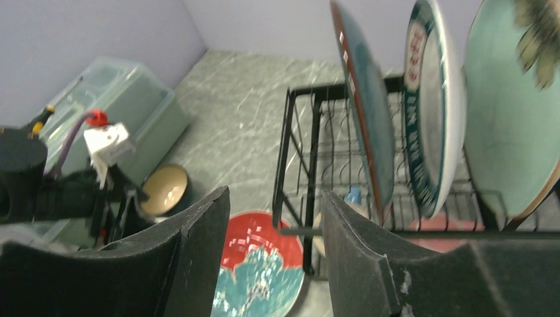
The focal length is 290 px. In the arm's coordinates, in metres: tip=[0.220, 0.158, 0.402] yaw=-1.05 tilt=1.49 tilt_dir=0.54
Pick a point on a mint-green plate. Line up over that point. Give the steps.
Mint-green plate: pixel (512, 141)
Going straight down, the gripper lands at: (353, 303)
Offset right in the picture: about 0.174 m
Offset up in the picture: about 0.080 m
Picture right, in the arm's axes = (cos(yaw), sin(yaw)) = (cos(-1.05), sin(-1.05)) = (0.498, -0.867)
Picture up, in the arm's axes = (-sin(yaw), cos(yaw)) = (0.867, 0.498)
Move = offset right * picture right + offset up * picture up = 0.174 * (0.498, -0.867) + 0.080 * (0.867, 0.498) = (0.156, -0.111) m
Goal = tip + move = (0.220, 0.158) + (0.156, -0.111) = (0.376, 0.047) m
Distance to move = sqrt(0.156^2 + (-0.111)^2) = 0.191 m
Lined up to begin with (within 0.02 m)? 0.191 >= 0.02, so no
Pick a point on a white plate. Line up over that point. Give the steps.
White plate: pixel (434, 109)
Going straight down, the gripper lands at: (353, 303)
Offset right in the picture: about 0.131 m
Offset up in the picture: about 0.143 m
Picture right, in the arm's axes = (cos(yaw), sin(yaw)) = (cos(-1.05), sin(-1.05)) = (0.498, -0.867)
Picture up, in the arm's axes = (-sin(yaw), cos(yaw)) = (0.867, 0.498)
Move = offset right * picture right + offset up * picture up = 0.131 * (0.498, -0.867) + 0.143 * (0.867, 0.498) = (0.189, -0.042) m
Goal = tip + move = (0.220, 0.158) + (0.189, -0.042) = (0.409, 0.116) m
Distance to move = sqrt(0.189^2 + (-0.042)^2) = 0.194 m
Lined up to begin with (within 0.02 m)? 0.194 >= 0.02, so no
